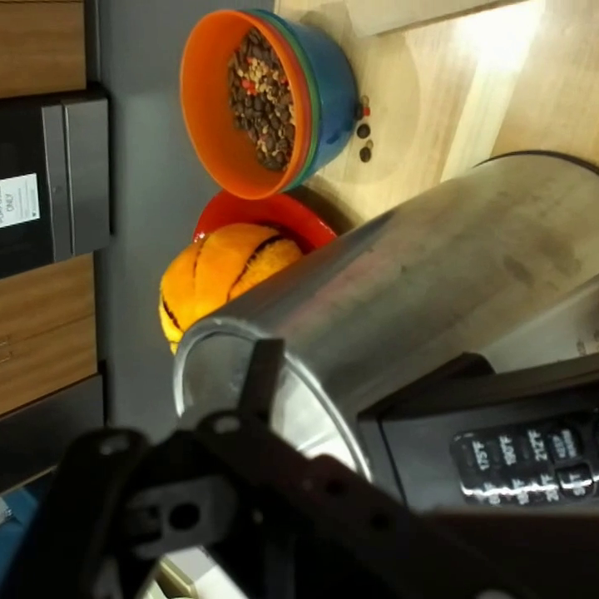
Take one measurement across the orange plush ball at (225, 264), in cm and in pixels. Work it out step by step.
Real size ~ 11.6 cm
Edges: (160, 315), (273, 229)
Size in pixels = sqrt((273 - 160)**2 + (315 - 229)**2) = 142 px
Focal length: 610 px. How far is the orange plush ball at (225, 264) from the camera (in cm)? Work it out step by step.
Distance from the camera = focal length * real size / size in pixels = 610 * 11.6 / 142 = 49.8 cm
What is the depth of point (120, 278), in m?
3.461
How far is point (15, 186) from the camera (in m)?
2.880
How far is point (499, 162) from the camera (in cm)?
34.8
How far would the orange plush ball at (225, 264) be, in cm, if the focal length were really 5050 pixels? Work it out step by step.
Distance from the camera = focal length * real size / size in pixels = 5050 * 11.6 / 142 = 412.5 cm
